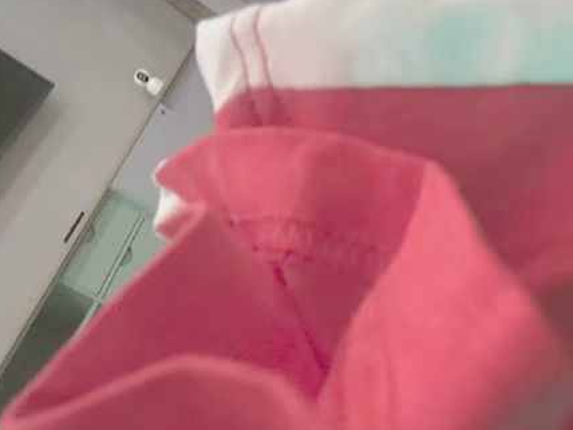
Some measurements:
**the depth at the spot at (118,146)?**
The spot at (118,146) sits about 310.3 centimeters away.

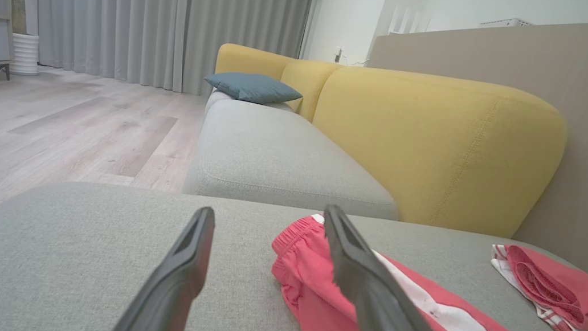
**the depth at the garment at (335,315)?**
The garment at (335,315) sits about 21.5 centimeters away.

